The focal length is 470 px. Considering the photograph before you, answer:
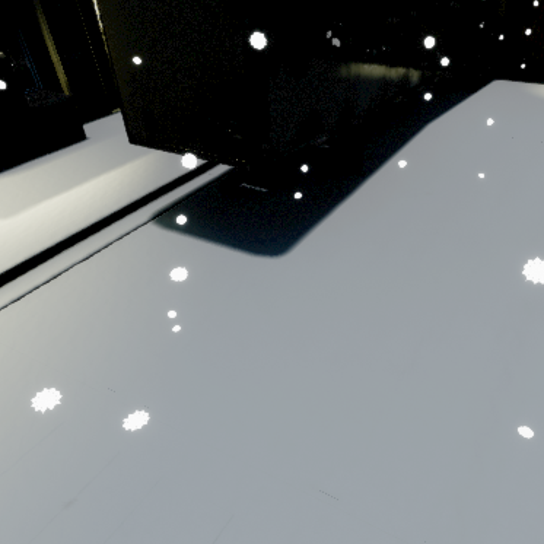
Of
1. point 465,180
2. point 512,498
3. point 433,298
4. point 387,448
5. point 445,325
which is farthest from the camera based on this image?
point 465,180

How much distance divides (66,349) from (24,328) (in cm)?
82

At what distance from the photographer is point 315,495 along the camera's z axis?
414 centimetres

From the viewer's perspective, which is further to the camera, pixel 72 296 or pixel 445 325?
pixel 72 296

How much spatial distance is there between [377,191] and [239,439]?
19.2 ft

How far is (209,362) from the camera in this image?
18.8 feet

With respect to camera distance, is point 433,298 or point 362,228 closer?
point 433,298

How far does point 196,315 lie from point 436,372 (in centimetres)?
324

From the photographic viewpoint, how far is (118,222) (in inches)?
342

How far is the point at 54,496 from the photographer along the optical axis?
14.9 ft

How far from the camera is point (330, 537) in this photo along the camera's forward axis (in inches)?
150

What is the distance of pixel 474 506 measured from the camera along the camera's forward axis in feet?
12.5

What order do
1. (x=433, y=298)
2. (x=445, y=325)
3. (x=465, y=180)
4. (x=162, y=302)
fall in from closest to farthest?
(x=445, y=325), (x=433, y=298), (x=162, y=302), (x=465, y=180)

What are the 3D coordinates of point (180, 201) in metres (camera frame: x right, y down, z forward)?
(-1.64, -1.29, 9.28)

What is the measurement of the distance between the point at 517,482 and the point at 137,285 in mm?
5582

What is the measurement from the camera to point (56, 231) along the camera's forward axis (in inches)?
321

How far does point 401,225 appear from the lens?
7882 millimetres

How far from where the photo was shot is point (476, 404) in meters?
4.67

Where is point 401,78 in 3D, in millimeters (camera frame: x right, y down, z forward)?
(2777, -4072, 9752)

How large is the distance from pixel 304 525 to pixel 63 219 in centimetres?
664

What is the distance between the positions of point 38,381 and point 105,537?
7.57ft

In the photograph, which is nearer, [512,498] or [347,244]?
[512,498]

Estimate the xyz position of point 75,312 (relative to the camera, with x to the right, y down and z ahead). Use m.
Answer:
(-2.60, 0.58, 6.84)
